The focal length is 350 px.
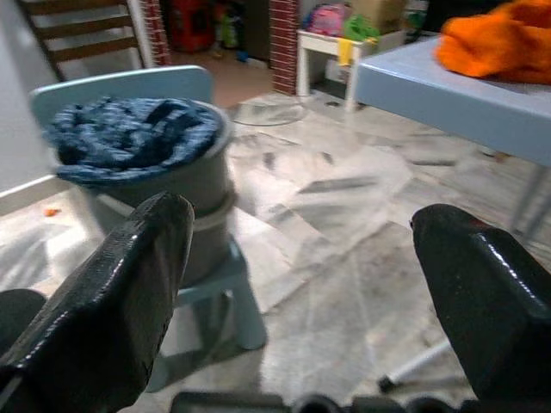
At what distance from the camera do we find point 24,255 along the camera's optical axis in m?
1.214

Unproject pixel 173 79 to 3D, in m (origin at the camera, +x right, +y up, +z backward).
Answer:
(-0.231, 0.287, -0.791)

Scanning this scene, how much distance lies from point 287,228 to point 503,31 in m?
1.002

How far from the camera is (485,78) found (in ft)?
1.163

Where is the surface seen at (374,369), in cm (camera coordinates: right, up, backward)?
(25.0, -41.1, -87.1)

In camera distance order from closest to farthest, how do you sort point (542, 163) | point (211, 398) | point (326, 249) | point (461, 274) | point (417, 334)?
point (211, 398), point (461, 274), point (542, 163), point (417, 334), point (326, 249)

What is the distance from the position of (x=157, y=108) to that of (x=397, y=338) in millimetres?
818

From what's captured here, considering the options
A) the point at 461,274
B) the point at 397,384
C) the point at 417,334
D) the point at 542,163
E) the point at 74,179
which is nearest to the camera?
the point at 461,274

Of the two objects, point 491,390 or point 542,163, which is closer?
point 491,390

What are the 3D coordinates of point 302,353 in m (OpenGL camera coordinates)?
(0.072, -0.385, -0.909)

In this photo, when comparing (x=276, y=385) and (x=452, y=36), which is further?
(x=276, y=385)

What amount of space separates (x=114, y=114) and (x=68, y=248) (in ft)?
2.627

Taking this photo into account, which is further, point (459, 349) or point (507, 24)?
point (507, 24)

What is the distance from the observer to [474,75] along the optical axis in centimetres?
35.6

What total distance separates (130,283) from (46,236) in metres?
1.475

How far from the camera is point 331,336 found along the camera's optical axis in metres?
0.942

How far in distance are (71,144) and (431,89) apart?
55.6 centimetres

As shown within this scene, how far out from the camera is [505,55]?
330 mm

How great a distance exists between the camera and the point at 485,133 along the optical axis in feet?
1.072

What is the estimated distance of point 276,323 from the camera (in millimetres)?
978

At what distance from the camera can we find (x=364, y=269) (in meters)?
1.123

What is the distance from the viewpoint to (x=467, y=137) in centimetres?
34.2

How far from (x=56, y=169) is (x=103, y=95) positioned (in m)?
0.314
